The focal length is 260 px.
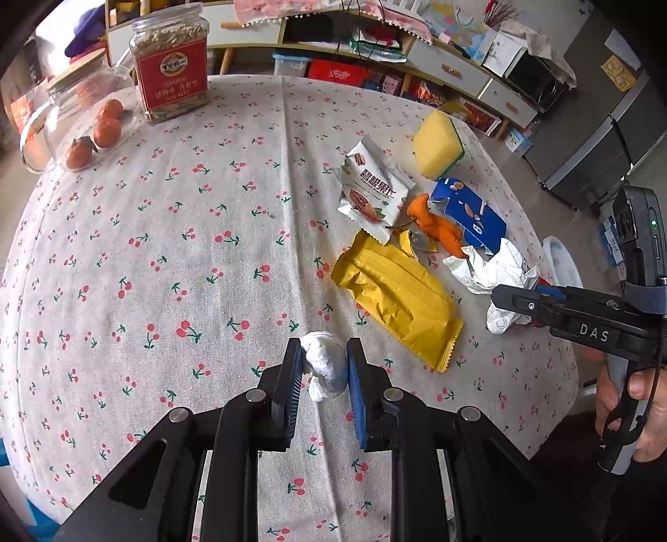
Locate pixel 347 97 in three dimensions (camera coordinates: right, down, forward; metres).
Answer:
(0.033, -0.276, 0.312)

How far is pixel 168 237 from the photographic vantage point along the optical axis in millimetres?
170

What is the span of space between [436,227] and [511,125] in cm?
179.0

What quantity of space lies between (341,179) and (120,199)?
20.9 centimetres

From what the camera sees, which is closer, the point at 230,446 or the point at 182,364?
the point at 230,446

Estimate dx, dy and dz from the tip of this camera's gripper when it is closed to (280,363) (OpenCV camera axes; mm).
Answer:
(-29, 18, 25)

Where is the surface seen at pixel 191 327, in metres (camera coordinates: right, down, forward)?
(-0.088, 0.031, 0.151)

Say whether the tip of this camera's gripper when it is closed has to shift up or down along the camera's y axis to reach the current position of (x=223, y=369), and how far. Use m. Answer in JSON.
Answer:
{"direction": "down", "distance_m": 0.021}

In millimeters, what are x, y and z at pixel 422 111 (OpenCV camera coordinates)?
(169, -297, 354)

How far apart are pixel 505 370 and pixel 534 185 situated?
65.26 inches

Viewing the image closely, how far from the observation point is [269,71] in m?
0.86

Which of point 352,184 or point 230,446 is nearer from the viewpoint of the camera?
point 230,446

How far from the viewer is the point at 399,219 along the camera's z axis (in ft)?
0.75

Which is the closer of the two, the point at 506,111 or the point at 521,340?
the point at 521,340

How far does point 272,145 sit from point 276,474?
0.917 feet

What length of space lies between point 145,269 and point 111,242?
0.160 feet

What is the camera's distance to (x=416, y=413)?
0.07m

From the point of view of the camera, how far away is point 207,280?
0.542ft

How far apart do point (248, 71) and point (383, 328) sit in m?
1.26

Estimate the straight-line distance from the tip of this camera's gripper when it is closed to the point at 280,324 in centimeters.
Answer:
4.7

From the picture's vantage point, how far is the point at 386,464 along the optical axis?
0.14 metres

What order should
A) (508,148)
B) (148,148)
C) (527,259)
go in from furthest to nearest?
1. (508,148)
2. (527,259)
3. (148,148)

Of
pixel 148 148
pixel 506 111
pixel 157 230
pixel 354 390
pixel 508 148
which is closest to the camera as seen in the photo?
pixel 354 390

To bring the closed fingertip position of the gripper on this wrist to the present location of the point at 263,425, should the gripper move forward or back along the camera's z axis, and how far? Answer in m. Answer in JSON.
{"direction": "back", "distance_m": 0.064}

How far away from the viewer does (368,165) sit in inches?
9.08

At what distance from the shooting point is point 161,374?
0.13 m

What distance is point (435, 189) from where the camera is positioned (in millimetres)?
264
